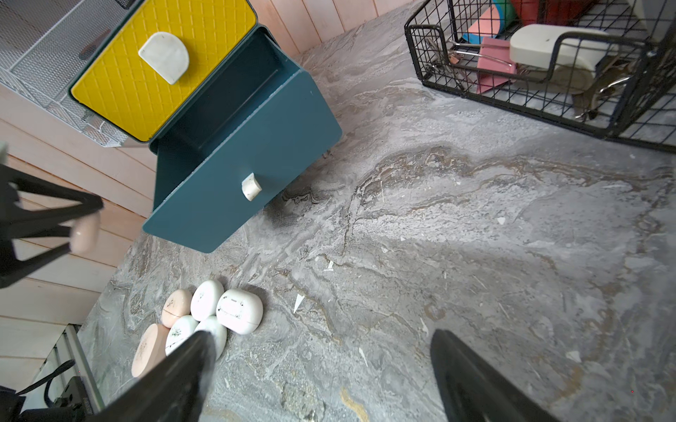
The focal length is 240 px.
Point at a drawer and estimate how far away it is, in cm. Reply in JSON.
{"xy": [259, 125], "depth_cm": 18.6}
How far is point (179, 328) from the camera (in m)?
0.31
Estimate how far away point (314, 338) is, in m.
0.23
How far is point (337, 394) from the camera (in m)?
0.19
